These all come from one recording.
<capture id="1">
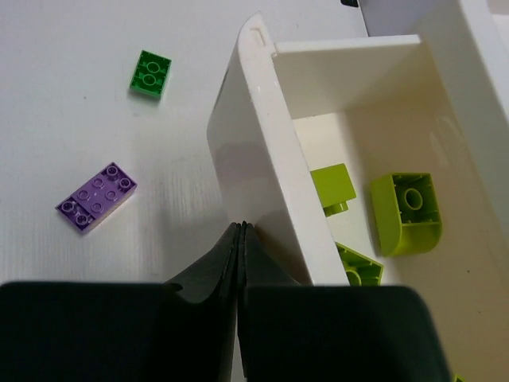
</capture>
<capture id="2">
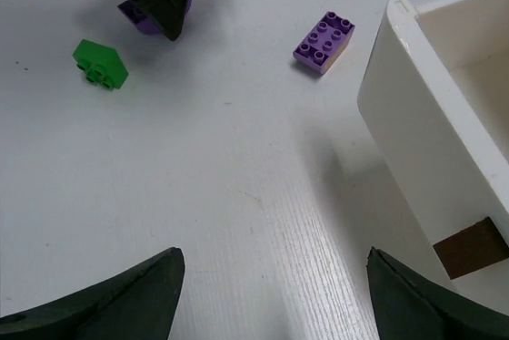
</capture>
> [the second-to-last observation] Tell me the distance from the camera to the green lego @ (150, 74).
approximately 32.3 cm
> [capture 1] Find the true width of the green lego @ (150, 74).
approximately 3.2 cm
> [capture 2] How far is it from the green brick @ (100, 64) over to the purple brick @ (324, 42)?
approximately 19.9 cm
